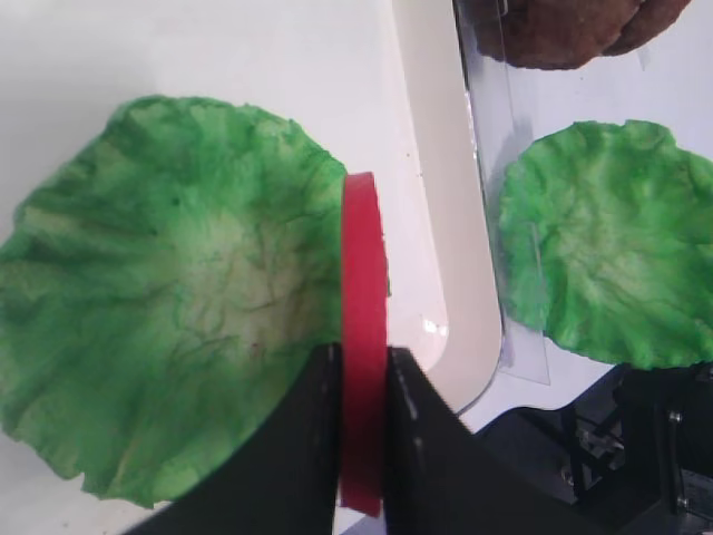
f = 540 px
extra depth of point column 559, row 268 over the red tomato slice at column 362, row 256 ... 159 mm
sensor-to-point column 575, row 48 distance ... 197 mm
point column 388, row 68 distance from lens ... 219 mm
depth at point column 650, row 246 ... 236 mm
